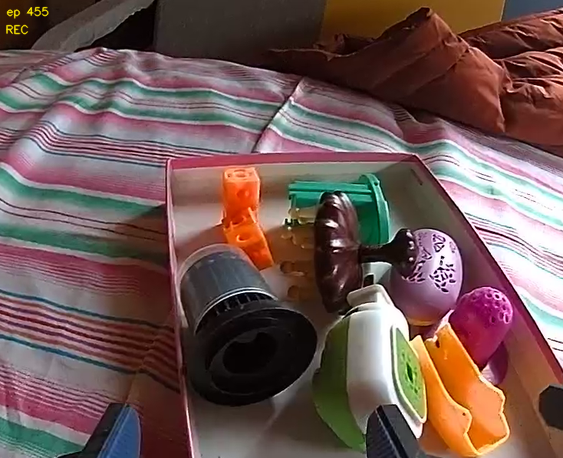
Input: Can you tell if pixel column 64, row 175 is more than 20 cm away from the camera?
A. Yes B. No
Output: A
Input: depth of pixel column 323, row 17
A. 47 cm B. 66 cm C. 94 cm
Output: C
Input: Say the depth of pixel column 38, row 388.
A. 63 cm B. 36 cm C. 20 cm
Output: C
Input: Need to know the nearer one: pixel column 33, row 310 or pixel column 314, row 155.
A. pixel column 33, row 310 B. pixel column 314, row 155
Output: A
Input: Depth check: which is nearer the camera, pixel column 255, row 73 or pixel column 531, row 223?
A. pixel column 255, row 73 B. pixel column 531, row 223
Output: B
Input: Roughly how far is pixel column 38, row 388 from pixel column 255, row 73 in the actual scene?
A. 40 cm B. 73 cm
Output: A
